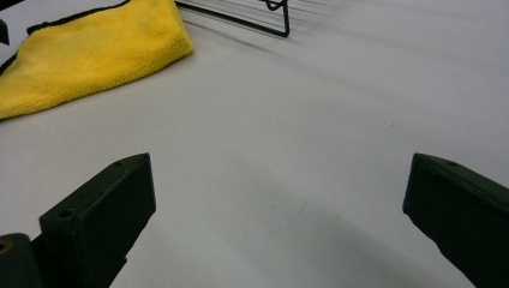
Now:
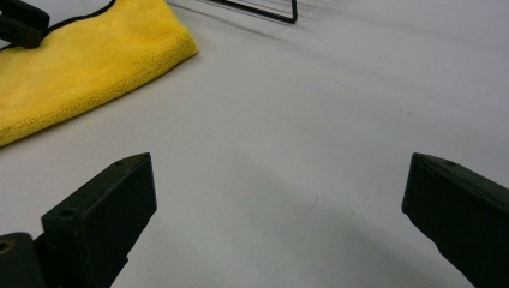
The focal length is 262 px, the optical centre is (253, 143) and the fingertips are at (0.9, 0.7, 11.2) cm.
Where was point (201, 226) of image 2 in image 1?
[194, 229]
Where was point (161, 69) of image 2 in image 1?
[155, 64]
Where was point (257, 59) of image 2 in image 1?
[250, 69]
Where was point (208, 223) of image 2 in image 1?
[201, 227]
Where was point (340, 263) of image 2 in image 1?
[325, 265]
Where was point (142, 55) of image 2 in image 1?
[139, 51]
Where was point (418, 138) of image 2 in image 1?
[399, 148]
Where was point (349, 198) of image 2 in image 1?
[335, 204]
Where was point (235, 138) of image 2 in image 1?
[229, 142]
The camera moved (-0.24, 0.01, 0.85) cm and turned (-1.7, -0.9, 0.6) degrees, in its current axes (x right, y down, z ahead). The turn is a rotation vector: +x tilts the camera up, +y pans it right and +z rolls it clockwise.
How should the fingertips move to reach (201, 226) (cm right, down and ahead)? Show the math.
Same point in image 1: (194, 229)
Lens distortion: small
With the camera's turn undone = (194, 229) rotated by (1.7, 0.9, -0.6) degrees = (200, 221)
Parallax in y = 221 − 226 = -5 px, too small to triangulate
Depth by eye ≈ 14.2 cm
Right of the camera = (x − centre x) × depth ÷ focal length = (201 − 253) × 14.2 ÷ 262 = -2.8 cm
Down from the camera = (y − centre y) × depth ÷ focal length = (226 − 143) × 14.2 ÷ 262 = 4.5 cm
Offset = (right, down, depth) − fingertips = (-2.8, 4.5, 14.2) − (0.9, 0.7, 11.2) = (-3.7, 3.8, 3.0) cm
Is that point where the fingertips would close? no
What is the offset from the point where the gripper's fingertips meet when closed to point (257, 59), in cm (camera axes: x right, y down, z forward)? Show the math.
Same point in image 1: (250, 69)
Lens distortion: small
With the camera's turn undone = (250, 69) rotated by (1.7, 0.9, -0.6) degrees = (253, 61)
Parallax in x = 253 − 257 = -4 px, too small to triangulate
Depth by eye ≈ 21.9 cm
Right of the camera = (x − centre x) × depth ÷ focal length = (257 − 253) × 21.9 ÷ 262 = 0.3 cm
Down from the camera = (y − centre y) × depth ÷ focal length = (59 − 143) × 21.9 ÷ 262 = -7.0 cm
Offset = (right, down, depth) − fingertips = (0.3, -7.0, 21.9) − (0.9, 0.7, 11.2) = (-0.6, -7.7, 10.7) cm
Is that point where the fingertips would close? no
